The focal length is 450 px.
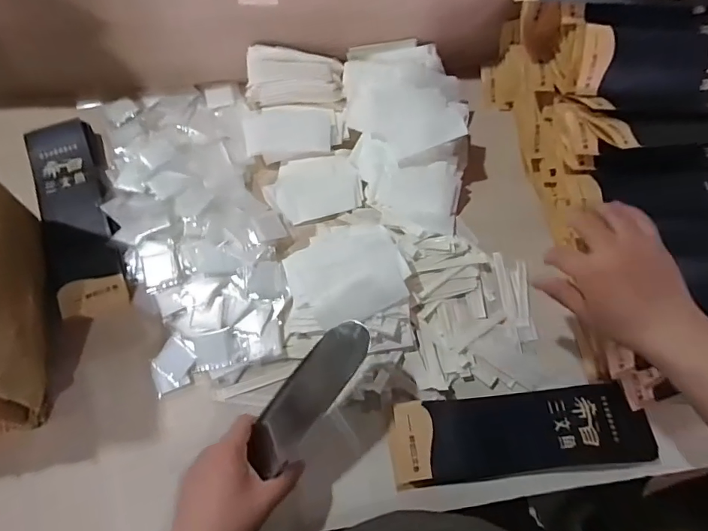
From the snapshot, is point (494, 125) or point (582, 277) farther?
point (494, 125)

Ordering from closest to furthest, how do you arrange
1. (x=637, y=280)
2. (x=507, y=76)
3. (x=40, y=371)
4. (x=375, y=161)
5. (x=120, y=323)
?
(x=637, y=280) → (x=40, y=371) → (x=120, y=323) → (x=375, y=161) → (x=507, y=76)

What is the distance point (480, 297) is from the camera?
572mm

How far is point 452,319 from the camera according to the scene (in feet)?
1.814

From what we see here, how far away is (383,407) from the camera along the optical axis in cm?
51.8

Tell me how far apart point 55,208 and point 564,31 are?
64.8 cm

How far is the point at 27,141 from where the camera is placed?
0.596 meters

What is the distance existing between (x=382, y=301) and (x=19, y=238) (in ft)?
1.342

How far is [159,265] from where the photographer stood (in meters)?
0.538

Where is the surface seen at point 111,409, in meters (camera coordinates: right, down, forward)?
(-0.277, 0.165, 0.506)

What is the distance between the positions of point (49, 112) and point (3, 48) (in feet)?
0.285

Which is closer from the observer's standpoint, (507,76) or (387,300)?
(387,300)

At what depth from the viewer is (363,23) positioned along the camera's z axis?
716 millimetres

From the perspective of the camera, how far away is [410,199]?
23.34 inches

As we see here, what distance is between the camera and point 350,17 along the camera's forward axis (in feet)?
2.339

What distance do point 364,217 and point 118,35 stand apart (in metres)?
0.422

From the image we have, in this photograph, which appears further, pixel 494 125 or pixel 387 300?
pixel 494 125

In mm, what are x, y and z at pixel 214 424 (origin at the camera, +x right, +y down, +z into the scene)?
(-161, 183, 512)

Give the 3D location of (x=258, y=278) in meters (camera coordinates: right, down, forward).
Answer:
(-0.115, 0.016, 0.541)

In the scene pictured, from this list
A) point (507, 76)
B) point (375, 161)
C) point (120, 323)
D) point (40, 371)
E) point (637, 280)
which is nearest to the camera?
point (637, 280)

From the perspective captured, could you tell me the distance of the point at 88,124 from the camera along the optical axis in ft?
2.037

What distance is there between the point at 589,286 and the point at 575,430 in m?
0.184

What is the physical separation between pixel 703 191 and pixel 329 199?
1.445 ft
